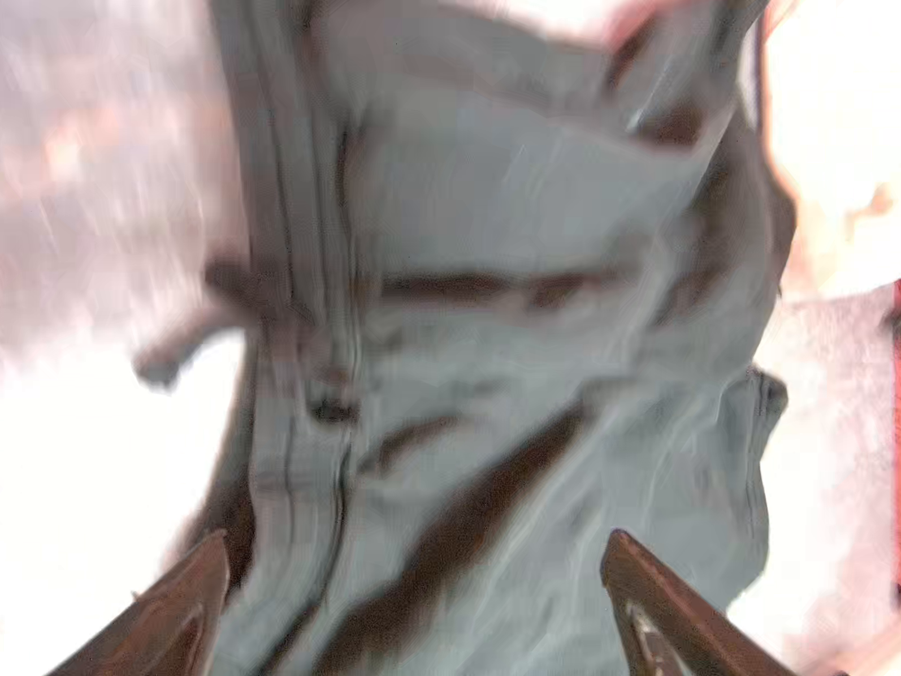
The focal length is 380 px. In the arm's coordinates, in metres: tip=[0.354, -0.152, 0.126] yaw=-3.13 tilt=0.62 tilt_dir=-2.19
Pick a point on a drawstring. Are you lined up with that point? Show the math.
Drawstring: at (164, 361)
Spot straight below the gripper: (334, 455)
Offset right in the picture ≈ -0.074 m
Offset up in the picture ≈ 0.043 m
Picture right, in the arm's axes = (cos(yaw), sin(yaw)) = (cos(-3.13), sin(-3.13)) = (-1.000, -0.012)
Picture up, in the arm's axes = (-sin(yaw), cos(yaw)) = (0.012, -1.000)
Move = offset right × picture right + offset up × picture up = -0.074 × (-1.000, -0.012) + 0.043 × (0.012, -1.000) = (0.075, -0.042) m
Goal = tip + move = (0.354, -0.152) + (0.075, -0.042) = (0.429, -0.194) m
Length of the move = √(0.075² + (-0.042)²) = 0.086 m
Lined up (within 0.02 m)? 0.086 ≥ 0.02, so no
